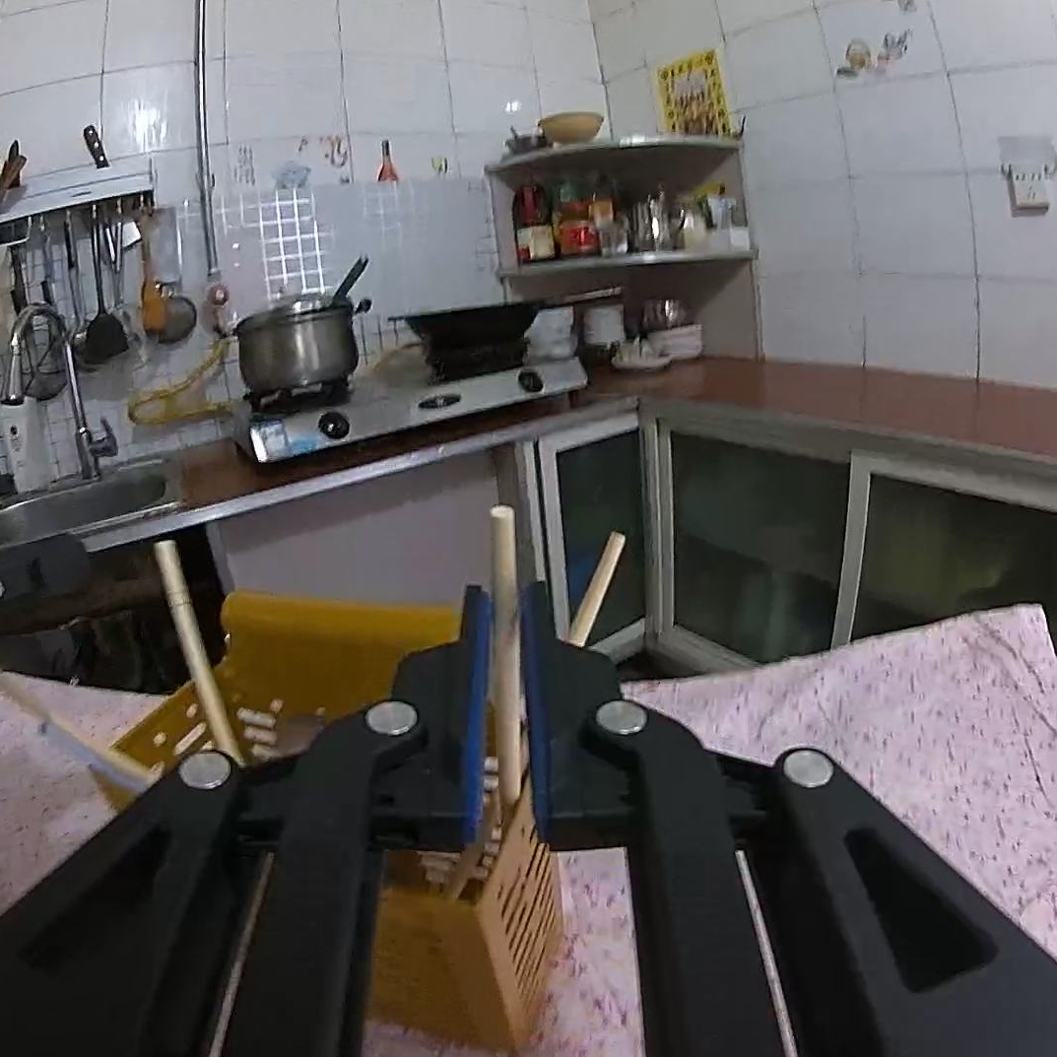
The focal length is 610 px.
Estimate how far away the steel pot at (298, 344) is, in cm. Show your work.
Real span ≈ 16.8 cm
Edge pixels: (299, 299), (312, 387)
Apparent span = sqrt((312 - 299)^2 + (387 - 299)^2) = 89 px
Depth = focal length * real span / apparent span = 610 * 16.8 / 89 = 115.1 cm
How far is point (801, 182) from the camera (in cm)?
137.7
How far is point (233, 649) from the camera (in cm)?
21.4
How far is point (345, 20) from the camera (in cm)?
136.7
